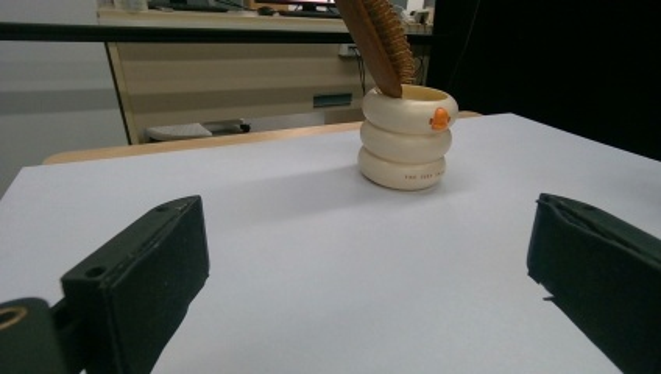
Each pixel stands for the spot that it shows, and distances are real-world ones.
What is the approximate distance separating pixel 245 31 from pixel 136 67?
0.494 meters

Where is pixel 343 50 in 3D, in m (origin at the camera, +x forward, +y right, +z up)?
(1.558, 0.058, 0.630)

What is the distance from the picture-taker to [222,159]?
0.426 meters

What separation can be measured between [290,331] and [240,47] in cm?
138.3

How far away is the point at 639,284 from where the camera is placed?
0.063 metres

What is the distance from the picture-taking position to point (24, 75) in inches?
43.37

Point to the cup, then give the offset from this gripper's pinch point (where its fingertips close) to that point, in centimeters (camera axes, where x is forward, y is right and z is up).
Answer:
(406, 139), offset (23.3, 6.7, 5.6)

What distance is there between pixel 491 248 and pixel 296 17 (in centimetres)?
145.4

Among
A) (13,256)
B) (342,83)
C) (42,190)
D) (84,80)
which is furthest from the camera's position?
(342,83)

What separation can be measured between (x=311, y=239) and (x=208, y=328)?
11.2cm

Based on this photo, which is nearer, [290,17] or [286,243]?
[286,243]

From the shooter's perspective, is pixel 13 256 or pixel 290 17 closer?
pixel 13 256

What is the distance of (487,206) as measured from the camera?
358mm

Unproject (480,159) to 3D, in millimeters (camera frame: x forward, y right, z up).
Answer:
(475, 211, 39)

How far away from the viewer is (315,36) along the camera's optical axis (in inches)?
46.36

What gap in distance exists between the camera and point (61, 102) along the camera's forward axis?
46.18 inches

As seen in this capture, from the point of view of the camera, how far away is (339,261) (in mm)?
268

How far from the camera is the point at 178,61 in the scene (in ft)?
4.275
